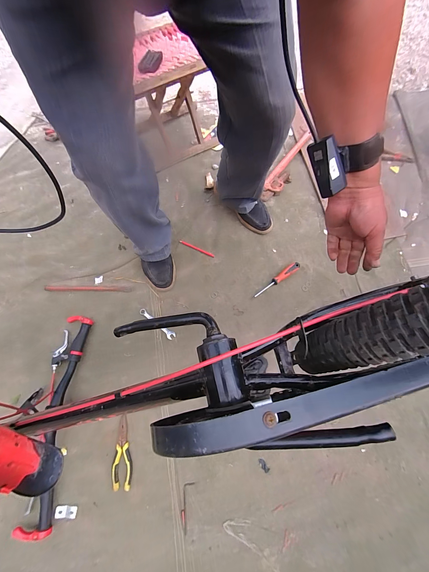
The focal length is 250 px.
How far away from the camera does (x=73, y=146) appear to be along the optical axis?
38.9 centimetres

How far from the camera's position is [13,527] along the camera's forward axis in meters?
0.619

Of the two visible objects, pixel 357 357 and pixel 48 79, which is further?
pixel 48 79

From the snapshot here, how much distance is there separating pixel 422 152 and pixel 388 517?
1241 millimetres

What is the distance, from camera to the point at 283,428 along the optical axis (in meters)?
0.186

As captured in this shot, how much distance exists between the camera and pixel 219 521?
63.5cm

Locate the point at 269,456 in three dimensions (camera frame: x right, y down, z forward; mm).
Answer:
(152, 472, 682)

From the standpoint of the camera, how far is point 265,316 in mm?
790

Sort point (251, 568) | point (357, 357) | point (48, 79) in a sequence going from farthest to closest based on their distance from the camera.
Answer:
point (251, 568)
point (48, 79)
point (357, 357)

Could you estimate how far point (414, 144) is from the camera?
102.4 centimetres

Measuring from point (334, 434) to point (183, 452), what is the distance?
0.137 meters

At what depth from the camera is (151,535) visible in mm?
625

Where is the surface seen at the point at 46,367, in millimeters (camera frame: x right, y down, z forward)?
(-496, 241, 728)

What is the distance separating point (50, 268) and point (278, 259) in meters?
0.784

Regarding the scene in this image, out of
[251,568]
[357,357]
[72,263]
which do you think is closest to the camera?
[357,357]

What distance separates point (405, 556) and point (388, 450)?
0.721 ft

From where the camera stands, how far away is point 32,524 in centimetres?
62.1

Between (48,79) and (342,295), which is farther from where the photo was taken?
(342,295)

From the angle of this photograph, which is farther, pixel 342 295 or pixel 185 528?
pixel 342 295

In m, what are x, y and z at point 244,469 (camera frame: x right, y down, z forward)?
(0.082, 0.499, 0.670)

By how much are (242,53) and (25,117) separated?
117.3cm

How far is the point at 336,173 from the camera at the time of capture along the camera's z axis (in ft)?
1.047

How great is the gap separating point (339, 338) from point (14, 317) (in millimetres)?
934
